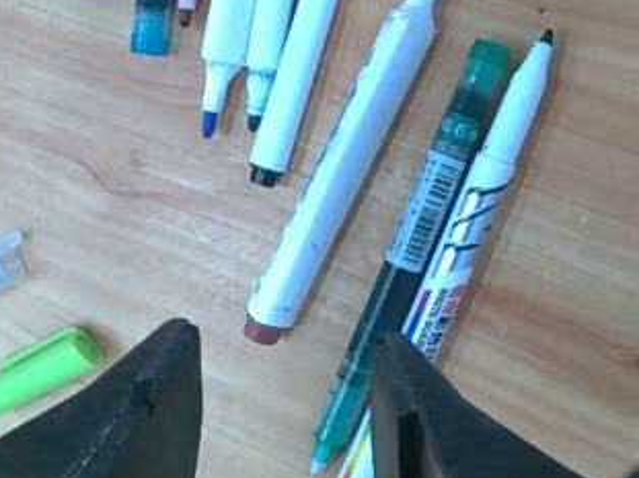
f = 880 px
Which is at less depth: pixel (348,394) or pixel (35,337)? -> pixel (348,394)
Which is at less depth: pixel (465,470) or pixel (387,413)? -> pixel (465,470)
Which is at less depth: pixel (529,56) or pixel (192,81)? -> pixel (529,56)
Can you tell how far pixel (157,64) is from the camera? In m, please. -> 0.245 metres
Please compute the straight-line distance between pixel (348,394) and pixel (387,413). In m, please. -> 0.119 metres
